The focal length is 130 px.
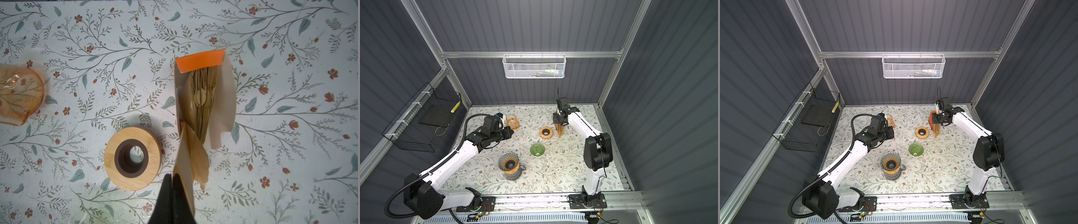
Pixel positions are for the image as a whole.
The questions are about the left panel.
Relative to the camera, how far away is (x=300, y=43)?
9.04 inches

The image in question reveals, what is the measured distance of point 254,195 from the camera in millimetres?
214

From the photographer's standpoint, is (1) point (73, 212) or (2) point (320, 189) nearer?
(2) point (320, 189)

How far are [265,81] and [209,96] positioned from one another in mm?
162

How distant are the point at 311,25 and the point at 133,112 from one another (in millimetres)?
365

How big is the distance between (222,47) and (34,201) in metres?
0.47

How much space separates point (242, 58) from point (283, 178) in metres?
0.21

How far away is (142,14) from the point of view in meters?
0.27

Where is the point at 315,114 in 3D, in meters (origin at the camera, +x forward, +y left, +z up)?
(0.216, -0.247, -0.008)

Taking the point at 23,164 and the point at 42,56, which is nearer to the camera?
the point at 23,164

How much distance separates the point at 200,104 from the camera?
0.14 meters

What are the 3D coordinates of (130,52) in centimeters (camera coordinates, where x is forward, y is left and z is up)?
(26.2, 8.8, 11.2)

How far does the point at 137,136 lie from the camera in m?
0.21

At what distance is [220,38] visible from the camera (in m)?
0.24

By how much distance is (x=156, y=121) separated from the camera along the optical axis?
0.793 feet

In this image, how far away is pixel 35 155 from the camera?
0.26 metres

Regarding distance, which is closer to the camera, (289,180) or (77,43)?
(289,180)
